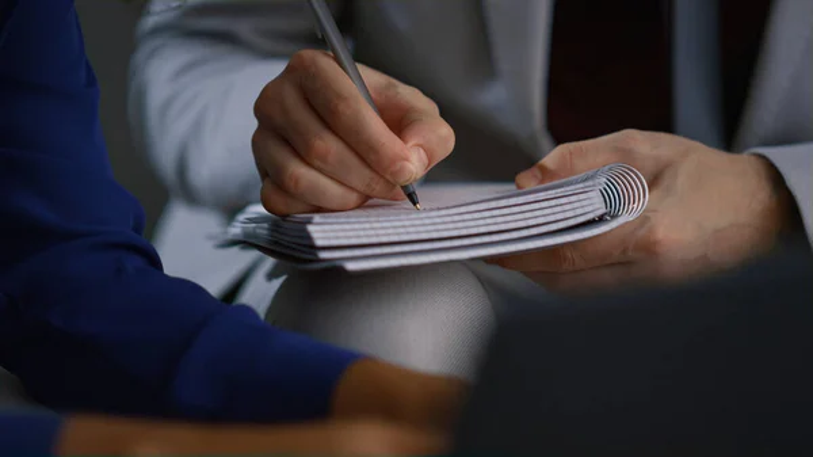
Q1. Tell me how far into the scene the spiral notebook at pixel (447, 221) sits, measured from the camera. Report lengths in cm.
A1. ~50 centimetres

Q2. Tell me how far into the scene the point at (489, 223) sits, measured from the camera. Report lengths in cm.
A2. ~51 centimetres

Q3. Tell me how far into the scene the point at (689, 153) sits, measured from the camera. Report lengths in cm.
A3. ~67 centimetres

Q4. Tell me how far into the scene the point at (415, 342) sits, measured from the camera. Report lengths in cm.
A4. ~53 centimetres

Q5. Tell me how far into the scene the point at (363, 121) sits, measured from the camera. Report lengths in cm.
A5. ~58 centimetres

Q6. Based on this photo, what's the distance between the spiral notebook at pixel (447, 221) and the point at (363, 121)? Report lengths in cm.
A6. ~10 centimetres

